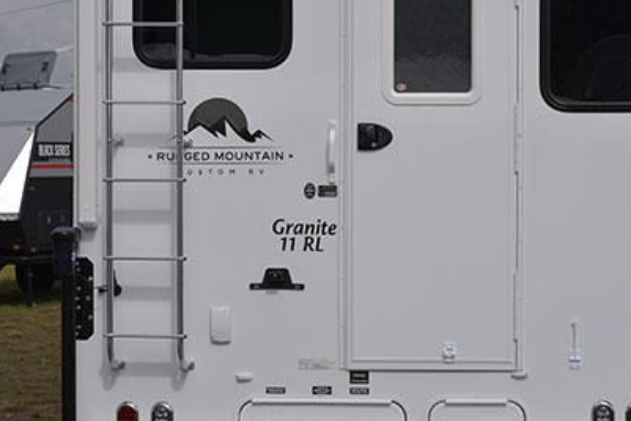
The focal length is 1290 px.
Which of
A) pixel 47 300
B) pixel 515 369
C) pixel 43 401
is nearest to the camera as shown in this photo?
pixel 515 369

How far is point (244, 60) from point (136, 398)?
1.47 meters

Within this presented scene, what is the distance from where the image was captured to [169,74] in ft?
17.7

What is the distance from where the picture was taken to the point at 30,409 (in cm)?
1013

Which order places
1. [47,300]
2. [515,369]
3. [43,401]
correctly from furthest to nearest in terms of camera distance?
[47,300], [43,401], [515,369]

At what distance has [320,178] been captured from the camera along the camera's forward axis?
5.31 metres

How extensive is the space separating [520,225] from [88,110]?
1836mm

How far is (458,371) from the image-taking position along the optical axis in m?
5.23

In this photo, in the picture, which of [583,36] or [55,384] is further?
[55,384]

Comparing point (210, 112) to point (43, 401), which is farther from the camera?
point (43, 401)

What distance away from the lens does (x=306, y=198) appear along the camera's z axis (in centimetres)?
532

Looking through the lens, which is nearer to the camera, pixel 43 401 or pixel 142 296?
pixel 142 296

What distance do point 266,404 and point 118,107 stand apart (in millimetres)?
1378

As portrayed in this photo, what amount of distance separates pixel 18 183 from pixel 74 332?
11100 millimetres

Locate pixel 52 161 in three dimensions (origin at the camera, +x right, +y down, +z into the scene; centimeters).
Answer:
(-325, -62, 1619)

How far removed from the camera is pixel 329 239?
531cm

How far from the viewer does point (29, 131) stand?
16.2 metres

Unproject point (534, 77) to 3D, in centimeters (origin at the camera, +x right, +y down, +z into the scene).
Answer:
(90, -55, 523)

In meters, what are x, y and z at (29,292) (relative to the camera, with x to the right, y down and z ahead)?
(-3.78, 1.09, 17.34)

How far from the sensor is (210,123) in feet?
17.7

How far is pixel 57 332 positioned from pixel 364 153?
1011 centimetres

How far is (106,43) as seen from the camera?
539 centimetres

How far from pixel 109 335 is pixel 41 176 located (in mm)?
11182
